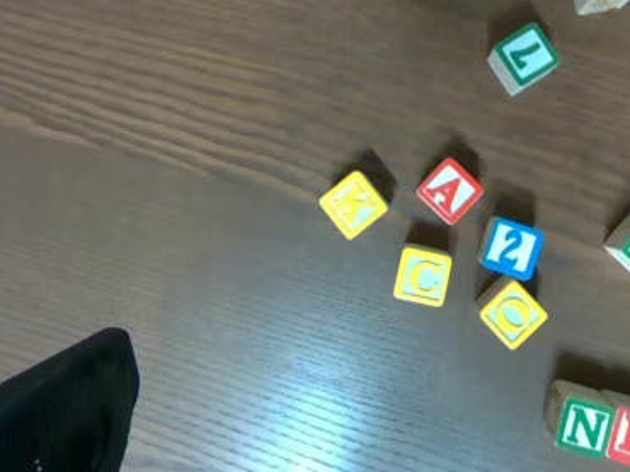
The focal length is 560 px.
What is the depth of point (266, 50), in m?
0.364
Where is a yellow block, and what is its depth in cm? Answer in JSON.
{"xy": [424, 268], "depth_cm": 32.4}
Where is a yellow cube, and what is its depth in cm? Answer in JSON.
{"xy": [353, 205], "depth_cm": 32.7}
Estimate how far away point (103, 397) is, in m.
0.086
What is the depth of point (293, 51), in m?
0.364
